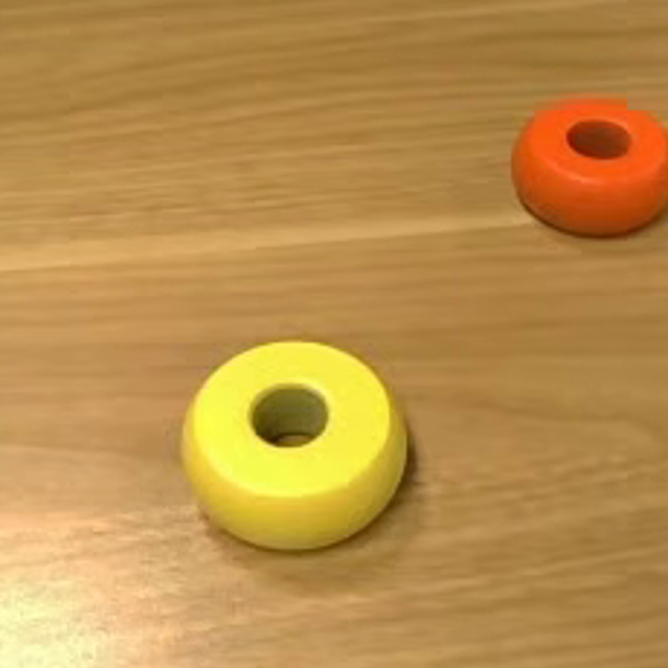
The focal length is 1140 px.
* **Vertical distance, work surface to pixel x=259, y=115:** 0.0 in.
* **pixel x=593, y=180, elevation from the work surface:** 0.7 in.
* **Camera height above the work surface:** 8.3 in.
